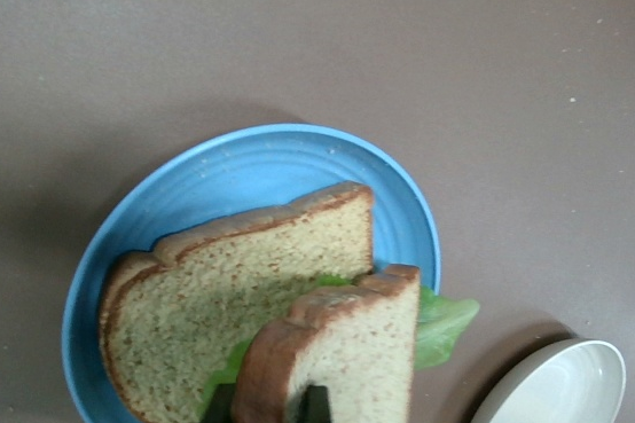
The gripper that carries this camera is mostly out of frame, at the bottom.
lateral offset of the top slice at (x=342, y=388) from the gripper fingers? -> 1.0 in to the right
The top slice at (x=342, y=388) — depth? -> 6.5 in
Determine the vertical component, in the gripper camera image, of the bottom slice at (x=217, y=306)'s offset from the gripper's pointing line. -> 1.1 in up
